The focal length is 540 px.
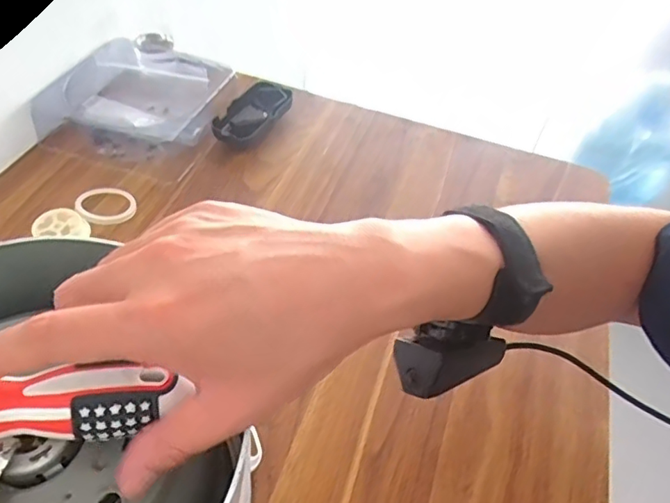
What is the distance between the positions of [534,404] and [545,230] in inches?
7.24

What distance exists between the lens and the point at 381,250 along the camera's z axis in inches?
9.49

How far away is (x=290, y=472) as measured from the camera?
379mm

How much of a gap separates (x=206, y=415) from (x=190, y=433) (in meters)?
0.011

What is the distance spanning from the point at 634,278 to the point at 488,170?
32.6cm

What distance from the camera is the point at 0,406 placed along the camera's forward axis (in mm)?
229

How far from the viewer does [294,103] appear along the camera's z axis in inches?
26.92

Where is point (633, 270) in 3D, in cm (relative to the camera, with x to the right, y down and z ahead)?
(17.7, 1.1, 32.2)

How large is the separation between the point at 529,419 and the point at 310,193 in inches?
12.24

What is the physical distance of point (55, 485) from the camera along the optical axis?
0.801ft

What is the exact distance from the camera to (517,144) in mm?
1887

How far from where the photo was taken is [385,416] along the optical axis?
41.0 cm

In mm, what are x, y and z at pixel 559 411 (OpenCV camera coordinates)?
(179, 128, 434)

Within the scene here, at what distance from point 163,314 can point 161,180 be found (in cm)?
39.6

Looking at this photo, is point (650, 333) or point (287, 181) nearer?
point (650, 333)

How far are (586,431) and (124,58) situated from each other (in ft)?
2.078

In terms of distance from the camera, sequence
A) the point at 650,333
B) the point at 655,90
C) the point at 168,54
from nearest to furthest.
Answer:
the point at 650,333, the point at 168,54, the point at 655,90

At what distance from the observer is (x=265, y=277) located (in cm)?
22.1

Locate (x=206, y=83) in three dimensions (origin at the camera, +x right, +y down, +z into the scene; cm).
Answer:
(-15.2, -19.8, 64.0)

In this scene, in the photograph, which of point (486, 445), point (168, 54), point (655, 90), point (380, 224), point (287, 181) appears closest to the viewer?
point (380, 224)

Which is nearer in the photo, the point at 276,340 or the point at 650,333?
the point at 276,340

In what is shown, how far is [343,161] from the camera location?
62.7 cm
